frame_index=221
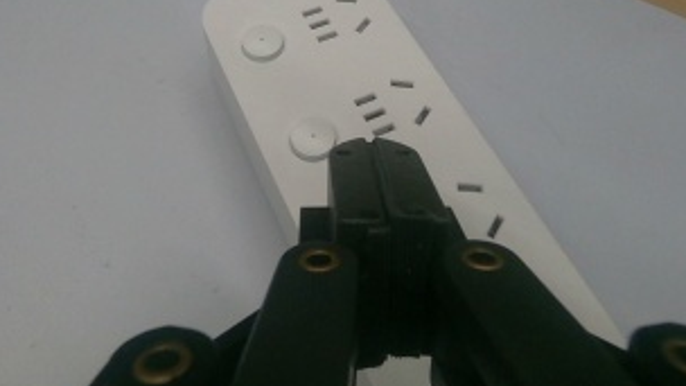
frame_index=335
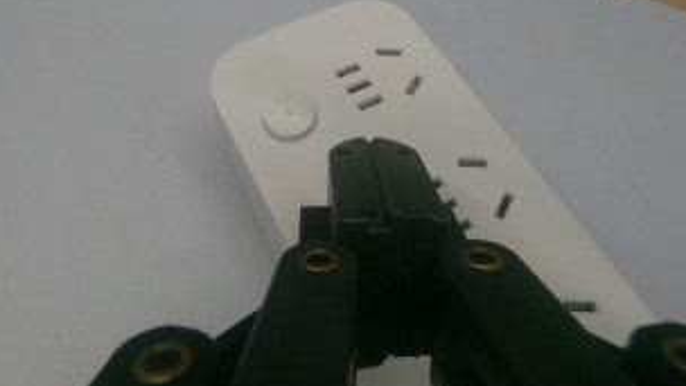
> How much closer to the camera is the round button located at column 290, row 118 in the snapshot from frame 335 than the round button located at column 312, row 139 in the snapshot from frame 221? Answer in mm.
21
